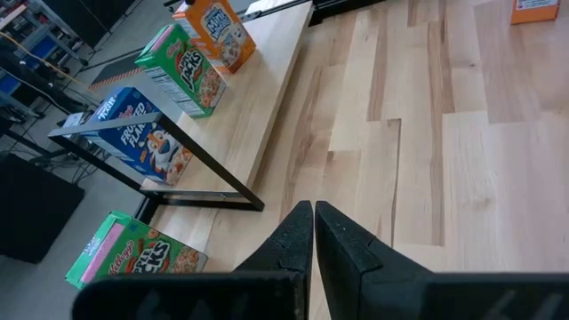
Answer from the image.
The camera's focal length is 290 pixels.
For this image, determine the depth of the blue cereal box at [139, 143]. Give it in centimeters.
approx. 34.7 cm

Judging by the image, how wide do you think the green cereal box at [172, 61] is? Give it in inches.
approx. 3.1 in

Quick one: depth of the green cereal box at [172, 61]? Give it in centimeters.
approx. 39.3 cm

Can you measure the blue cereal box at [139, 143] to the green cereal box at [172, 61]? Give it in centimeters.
approx. 12.6 cm

